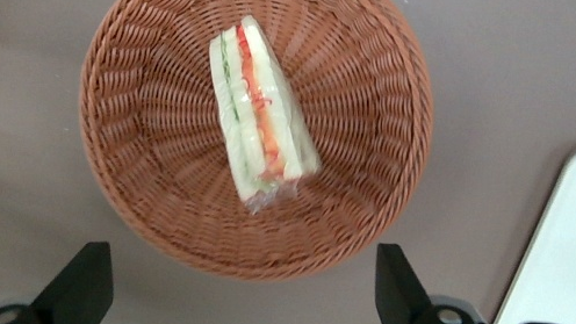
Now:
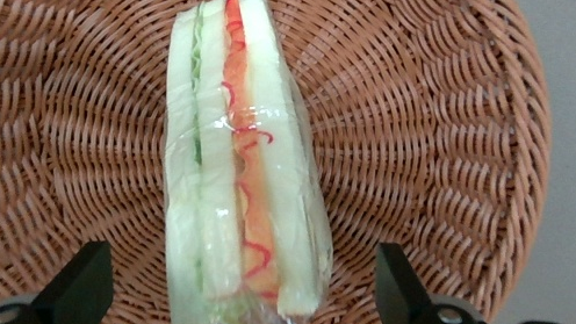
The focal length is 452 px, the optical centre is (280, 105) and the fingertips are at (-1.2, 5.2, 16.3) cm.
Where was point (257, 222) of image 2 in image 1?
[269, 141]
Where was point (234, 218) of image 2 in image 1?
[258, 141]
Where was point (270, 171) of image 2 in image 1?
[272, 117]
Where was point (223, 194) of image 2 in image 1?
[251, 130]
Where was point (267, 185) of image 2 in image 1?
[271, 123]
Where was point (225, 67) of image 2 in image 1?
[242, 69]
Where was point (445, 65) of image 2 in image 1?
[370, 43]
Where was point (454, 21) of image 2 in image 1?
[366, 20]
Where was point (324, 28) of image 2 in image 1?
[296, 33]
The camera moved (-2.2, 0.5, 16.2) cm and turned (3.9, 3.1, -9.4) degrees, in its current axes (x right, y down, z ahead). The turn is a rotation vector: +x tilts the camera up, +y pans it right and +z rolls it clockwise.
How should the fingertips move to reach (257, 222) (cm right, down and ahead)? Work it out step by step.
Same point in image 1: (269, 141)
Lens distortion: small
With the camera's turn undone = (269, 141) rotated by (-3.9, -3.1, 9.4) degrees = (236, 168)
Shift in y = 168 − 222 = -54 px
Pixels from centre = 168 − 105 = 63 px
Depth = (focal length × move down − pixels from centre × move ahead) / shift = (452 × 0.5 − 63 × 16.2) / (-54) = (226 − 1020.6) / (-54) = -794.6 / (-54) = 14.7 cm
Right of the camera = (x − centre x) × depth / focal length = (257 − 280) × 14.7 / 452 = -0.7 cm
Down from the camera = (y − centre y) × depth / focal length = (222 − 105) × 14.7 / 452 = 3.8 cm
From the fingertips = (right, down, depth) − fingertips = (-0.7, 3.8, 14.7) − (-1.2, 5.2, 16.3) = (0.5, -1.4, -1.6) cm
Would the fingertips close on that exact spot? maybe
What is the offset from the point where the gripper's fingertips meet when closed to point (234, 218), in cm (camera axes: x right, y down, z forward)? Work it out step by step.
Same point in image 1: (258, 141)
Lens distortion: small
With the camera's turn undone = (258, 141) rotated by (-3.9, -3.1, 9.4) degrees = (225, 166)
Shift in y = 166 − 218 = -52 px
Pixels from centre = 166 − 105 = 61 px
Depth = (focal length × move down − pixels from centre × move ahead) / shift = (452 × 0.5 − 61 × 16.2) / (-52) = (226 − 988.2) / (-52) = -762.2 / (-52) = 14.7 cm
Right of the camera = (x − centre x) × depth / focal length = (234 − 280) × 14.7 / 452 = -1.5 cm
Down from the camera = (y − centre y) × depth / focal length = (218 − 105) × 14.7 / 452 = 3.7 cm
From the fingertips = (right, down, depth) − fingertips = (-1.5, 3.7, 14.7) − (-1.2, 5.2, 16.3) = (-0.3, -1.5, -1.6) cm
Would the fingertips close on that exact spot? no
